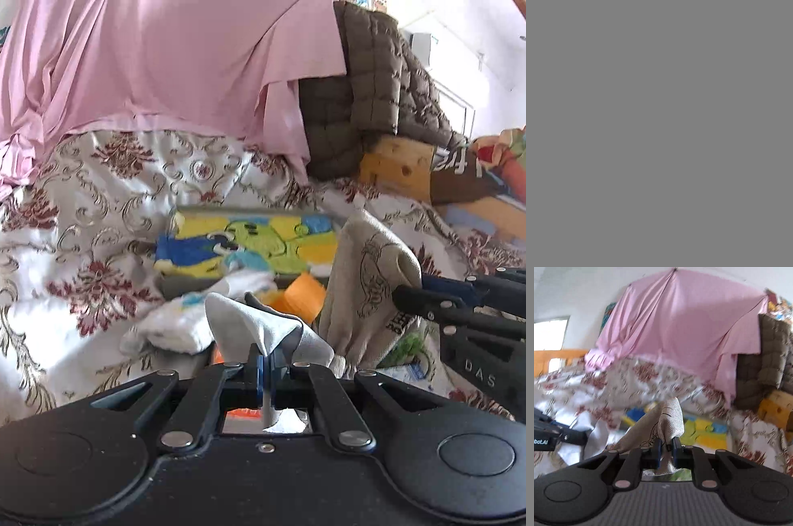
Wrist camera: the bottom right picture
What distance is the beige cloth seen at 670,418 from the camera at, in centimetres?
14.7 cm
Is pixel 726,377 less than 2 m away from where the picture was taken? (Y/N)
Y
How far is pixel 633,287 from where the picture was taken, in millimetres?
1073 mm
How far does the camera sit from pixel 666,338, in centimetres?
105.3 cm
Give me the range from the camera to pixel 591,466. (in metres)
0.068 m
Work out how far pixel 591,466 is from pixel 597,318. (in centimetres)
150.8 cm
